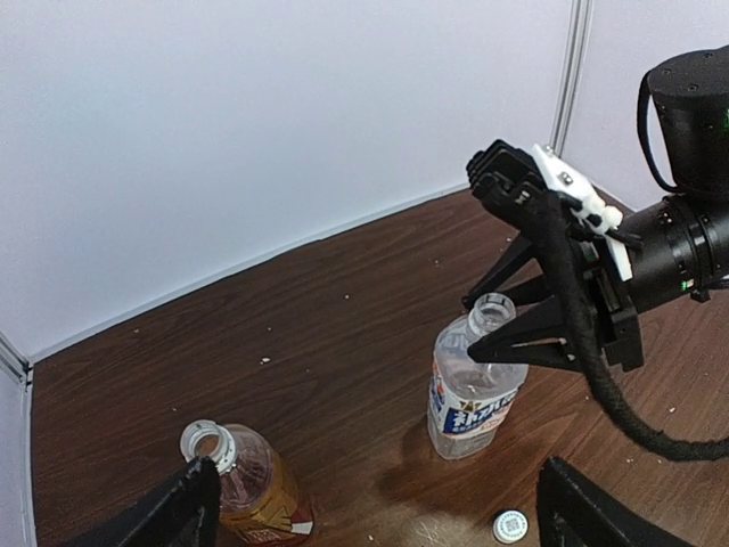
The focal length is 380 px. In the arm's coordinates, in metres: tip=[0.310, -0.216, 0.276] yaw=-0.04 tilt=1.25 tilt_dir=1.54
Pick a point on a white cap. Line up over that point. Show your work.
White cap: pixel (509, 524)
Where the gripper would land: below the image
Gap right in the image ≈ 0.112 m
Gap up in the image ≈ 0.031 m
Image right, in the arm's axes = (cos(yaw), sin(yaw)) = (cos(-0.04), sin(-0.04)) = (0.999, -0.040)
Image up, in the arm's axes = (-sin(yaw), cos(yaw)) = (0.040, 0.999)
Move = gap right × image right + gap up × image up = 0.112 × (0.999, -0.040) + 0.031 × (0.040, 0.999) = (0.113, 0.026) m
New position = tip + move = (0.310, -0.216) + (0.113, 0.026) = (0.423, -0.190) m
Distance to move = √(0.113² + 0.026²) = 0.116 m
Lined up before moving (within 0.02 m)? 0.116 ≥ 0.02, so no
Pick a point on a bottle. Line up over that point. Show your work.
Bottle: pixel (472, 393)
Where the gripper would land: below the image
Gap right in the image ≈ 0.059 m
Gap up in the image ≈ 0.099 m
Image right, in the arm's axes = (cos(yaw), sin(yaw)) = (cos(-0.04), sin(-0.04)) = (0.999, -0.040)
Image up, in the arm's axes = (-sin(yaw), cos(yaw)) = (0.040, 0.999)
Move = gap right × image right + gap up × image up = 0.059 × (0.999, -0.040) + 0.099 × (0.040, 0.999) = (0.063, 0.097) m
New position = tip + move = (0.310, -0.216) + (0.063, 0.097) = (0.373, -0.119) m
Distance to move = √(0.063² + 0.097²) = 0.116 m
Lined up before moving (within 0.02 m)? 0.116 ≥ 0.02, so no
